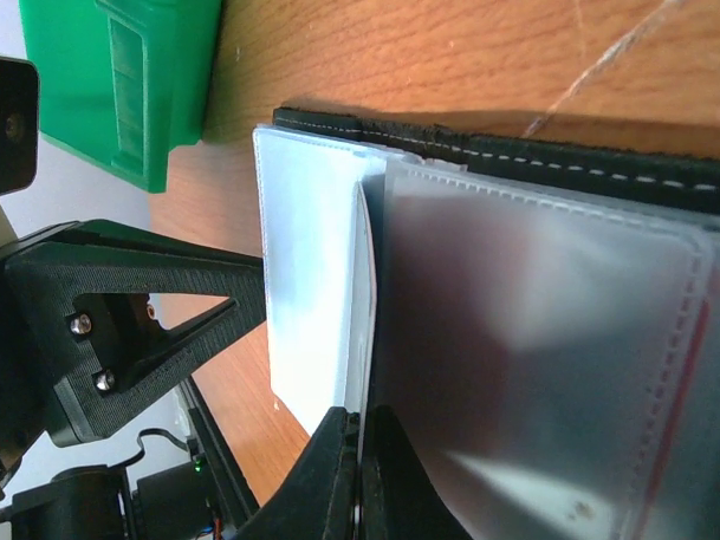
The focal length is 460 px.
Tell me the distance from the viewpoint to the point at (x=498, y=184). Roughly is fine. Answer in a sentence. That's 7 centimeters.
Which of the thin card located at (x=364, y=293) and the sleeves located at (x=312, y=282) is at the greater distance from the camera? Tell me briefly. The sleeves, by depth.
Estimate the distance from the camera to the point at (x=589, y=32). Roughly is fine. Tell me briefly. Approximately 6 centimeters.
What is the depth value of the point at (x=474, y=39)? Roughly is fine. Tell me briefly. 8 centimeters or so.
